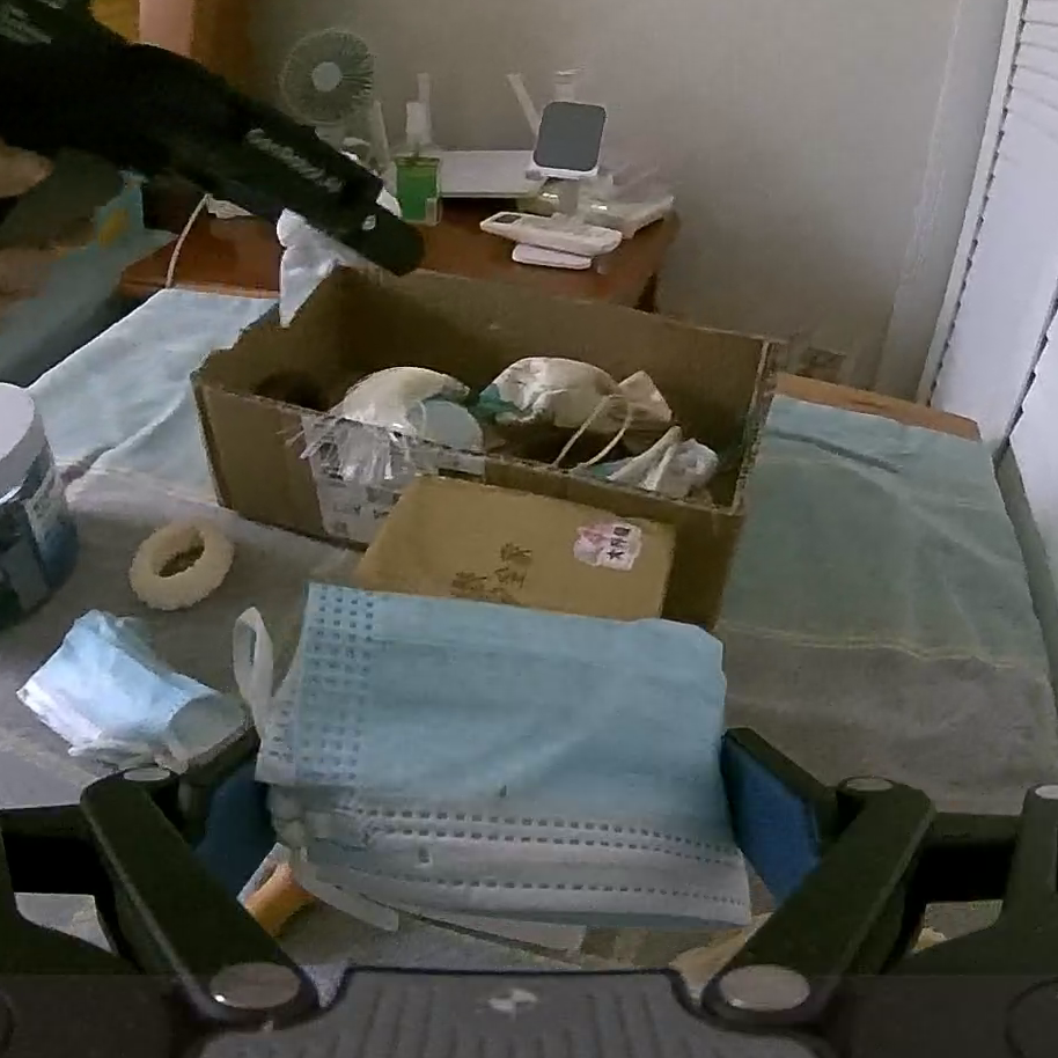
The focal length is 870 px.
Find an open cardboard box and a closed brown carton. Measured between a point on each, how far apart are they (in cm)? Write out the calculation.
Open cardboard box: pixel (693, 555), depth ≈ 29.3 cm
Closed brown carton: pixel (520, 549), depth ≈ 26.7 cm
Difference in the image plane ≈ 6.0 cm
Depth difference = 29.3 - 26.7 = 2.6 cm
Distance = √(difference in the image plane² + depth difference²) = √(6.0² + 2.6²) = 6.5 cm
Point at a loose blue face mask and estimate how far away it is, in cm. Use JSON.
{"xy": [126, 699], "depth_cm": 24.7}
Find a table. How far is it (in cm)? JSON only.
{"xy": [879, 659], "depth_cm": 31.0}
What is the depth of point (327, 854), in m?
0.11
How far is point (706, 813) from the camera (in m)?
0.12
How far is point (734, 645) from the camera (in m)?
0.32
